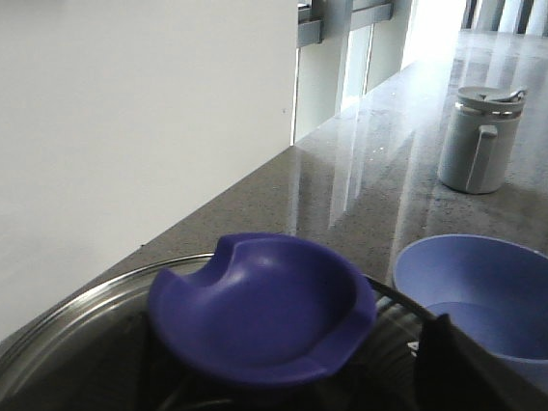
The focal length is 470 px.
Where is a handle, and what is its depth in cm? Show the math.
Pixel: (488, 132)
Edge pixels: (473, 192), (489, 125)
Span in pixels = sqrt((489 - 473)**2 + (192 - 125)**2) = 69 px
Physical span ~ 9.1 cm
Depth = focal length * physical span / span in pixels = 470 * 9.1 / 69 = 62.0 cm
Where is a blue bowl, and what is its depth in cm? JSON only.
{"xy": [279, 309], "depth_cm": 13.3}
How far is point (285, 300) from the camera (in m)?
0.135
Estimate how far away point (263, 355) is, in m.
0.121
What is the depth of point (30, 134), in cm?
34.0
